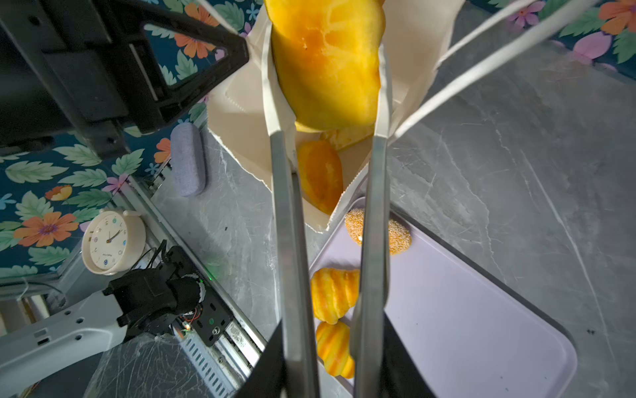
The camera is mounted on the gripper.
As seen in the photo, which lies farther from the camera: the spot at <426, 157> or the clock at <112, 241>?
The clock at <112, 241>
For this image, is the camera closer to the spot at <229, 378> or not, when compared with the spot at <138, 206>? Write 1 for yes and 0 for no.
1
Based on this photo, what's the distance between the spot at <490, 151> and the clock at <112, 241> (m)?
0.770 meters
